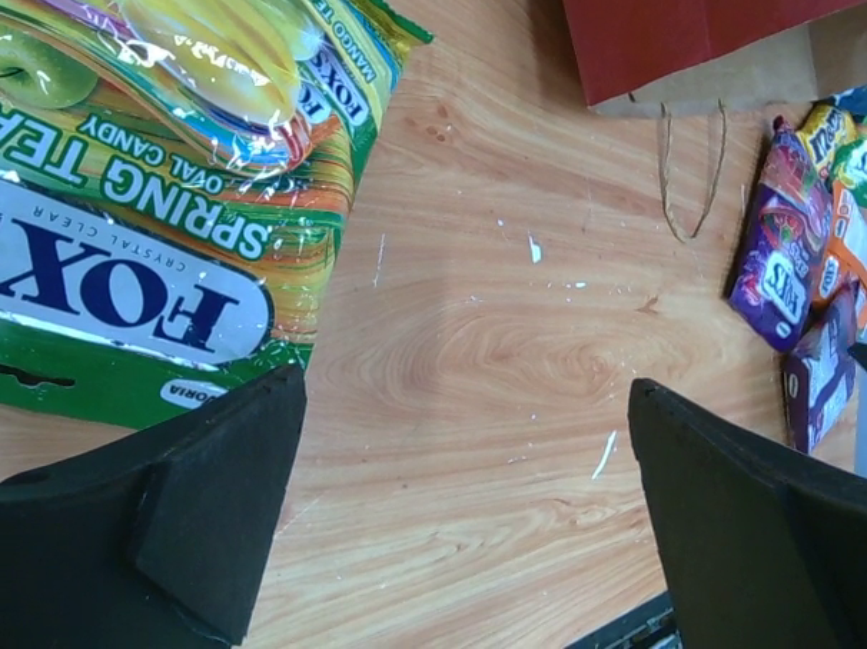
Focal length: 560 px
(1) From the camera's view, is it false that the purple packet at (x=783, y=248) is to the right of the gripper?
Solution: No.
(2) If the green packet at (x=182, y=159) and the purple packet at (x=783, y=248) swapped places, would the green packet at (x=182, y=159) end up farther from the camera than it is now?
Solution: Yes.
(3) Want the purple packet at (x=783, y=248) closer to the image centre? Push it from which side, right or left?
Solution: Right.
